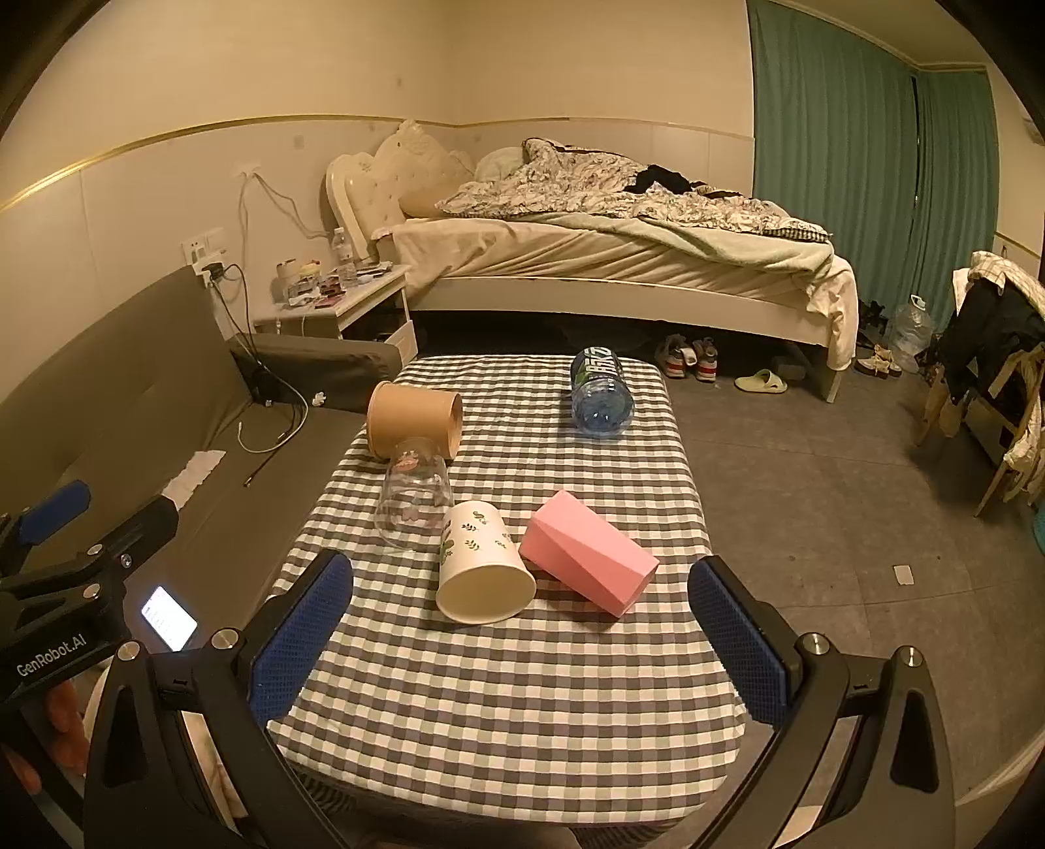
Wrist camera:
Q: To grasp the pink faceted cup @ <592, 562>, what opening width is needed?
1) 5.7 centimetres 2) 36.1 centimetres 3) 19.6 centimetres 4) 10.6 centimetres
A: 1) 5.7 centimetres
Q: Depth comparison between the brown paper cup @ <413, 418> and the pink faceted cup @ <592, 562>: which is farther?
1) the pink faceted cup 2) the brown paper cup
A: 2) the brown paper cup
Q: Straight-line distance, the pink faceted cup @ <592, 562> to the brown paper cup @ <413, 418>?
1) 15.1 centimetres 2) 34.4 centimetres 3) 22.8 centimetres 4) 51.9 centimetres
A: 3) 22.8 centimetres
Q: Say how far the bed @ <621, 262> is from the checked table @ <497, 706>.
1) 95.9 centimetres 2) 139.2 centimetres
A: 2) 139.2 centimetres
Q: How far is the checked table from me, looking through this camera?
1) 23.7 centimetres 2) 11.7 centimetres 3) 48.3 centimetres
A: 1) 23.7 centimetres
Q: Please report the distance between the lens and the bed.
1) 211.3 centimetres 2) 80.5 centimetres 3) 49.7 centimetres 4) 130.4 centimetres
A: 4) 130.4 centimetres
